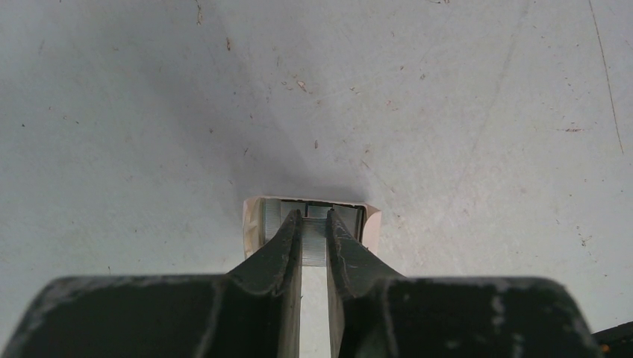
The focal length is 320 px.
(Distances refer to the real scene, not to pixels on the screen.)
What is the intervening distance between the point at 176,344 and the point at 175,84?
0.152 meters

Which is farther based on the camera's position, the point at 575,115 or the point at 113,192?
the point at 113,192

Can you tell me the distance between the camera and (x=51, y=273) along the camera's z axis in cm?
18.5

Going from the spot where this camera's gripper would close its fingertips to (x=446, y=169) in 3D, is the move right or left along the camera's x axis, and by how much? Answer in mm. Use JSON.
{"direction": "right", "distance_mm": 65}

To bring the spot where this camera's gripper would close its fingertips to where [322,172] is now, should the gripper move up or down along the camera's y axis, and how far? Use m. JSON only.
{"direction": "up", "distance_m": 0.022}

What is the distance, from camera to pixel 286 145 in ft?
0.527

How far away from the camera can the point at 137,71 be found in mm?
156

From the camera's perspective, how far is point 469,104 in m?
0.151

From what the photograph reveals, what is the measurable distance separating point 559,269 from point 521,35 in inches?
4.77

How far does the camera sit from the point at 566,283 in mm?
170

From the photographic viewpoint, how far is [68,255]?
0.597ft

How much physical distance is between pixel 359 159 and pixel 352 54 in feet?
0.162

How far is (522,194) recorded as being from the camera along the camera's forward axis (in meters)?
0.160

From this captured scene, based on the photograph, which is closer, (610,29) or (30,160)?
(610,29)

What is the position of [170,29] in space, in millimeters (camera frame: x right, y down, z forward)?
(-70, -71, 150)

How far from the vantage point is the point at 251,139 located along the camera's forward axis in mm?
161

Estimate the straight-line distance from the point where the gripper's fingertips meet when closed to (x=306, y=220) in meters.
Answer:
0.005

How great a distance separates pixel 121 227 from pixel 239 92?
0.101 metres

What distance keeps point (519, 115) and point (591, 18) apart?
0.159ft

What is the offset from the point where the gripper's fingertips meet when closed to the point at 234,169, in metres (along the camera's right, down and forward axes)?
(-0.041, -0.023, 0.015)

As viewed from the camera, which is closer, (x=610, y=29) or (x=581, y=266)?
(x=610, y=29)

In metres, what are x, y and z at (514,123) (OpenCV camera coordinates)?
(0.094, -0.027, 0.152)

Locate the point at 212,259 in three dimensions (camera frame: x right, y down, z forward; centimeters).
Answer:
(-5.9, 4.4, 17.8)

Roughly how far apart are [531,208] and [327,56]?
127 millimetres

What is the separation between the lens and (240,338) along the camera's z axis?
0.041 meters
